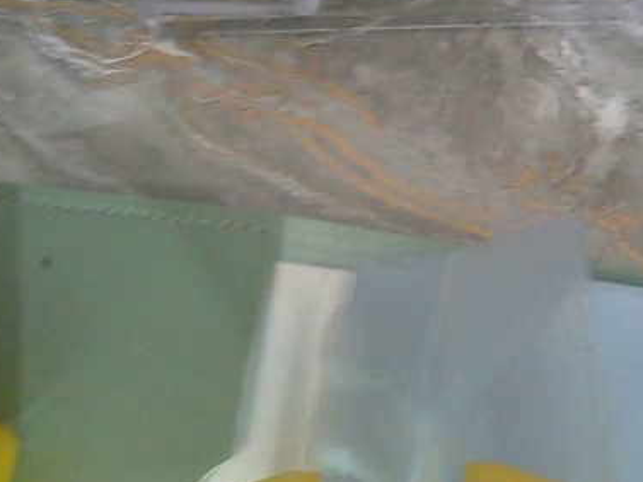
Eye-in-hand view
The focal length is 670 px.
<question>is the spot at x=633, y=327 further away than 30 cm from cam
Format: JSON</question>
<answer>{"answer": false}</answer>
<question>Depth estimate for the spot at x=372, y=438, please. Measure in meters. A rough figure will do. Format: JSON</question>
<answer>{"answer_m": 0.11}</answer>
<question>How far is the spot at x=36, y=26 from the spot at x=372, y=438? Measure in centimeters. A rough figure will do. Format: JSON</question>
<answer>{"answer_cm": 10}</answer>
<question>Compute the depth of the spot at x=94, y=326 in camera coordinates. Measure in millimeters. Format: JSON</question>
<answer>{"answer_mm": 126}</answer>
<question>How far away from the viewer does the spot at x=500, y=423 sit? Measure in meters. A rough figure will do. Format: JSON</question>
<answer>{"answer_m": 0.10}</answer>
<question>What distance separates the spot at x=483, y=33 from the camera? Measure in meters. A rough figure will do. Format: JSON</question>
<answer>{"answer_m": 0.12}</answer>
